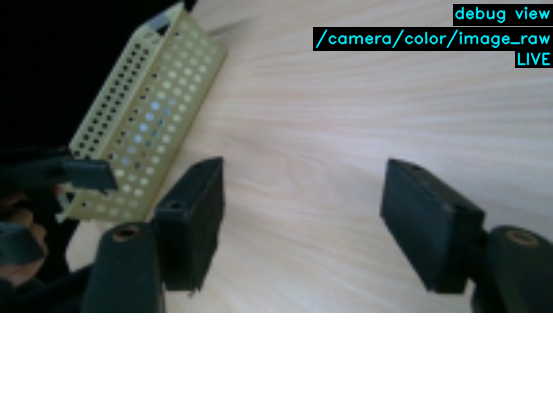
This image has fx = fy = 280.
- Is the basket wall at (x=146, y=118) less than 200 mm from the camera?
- Nope
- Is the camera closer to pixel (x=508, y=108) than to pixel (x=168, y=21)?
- Yep
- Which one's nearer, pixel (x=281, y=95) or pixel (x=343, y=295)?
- Pixel (x=343, y=295)
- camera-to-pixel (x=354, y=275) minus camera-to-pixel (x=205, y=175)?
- 72 mm
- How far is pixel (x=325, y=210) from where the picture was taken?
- 188 mm
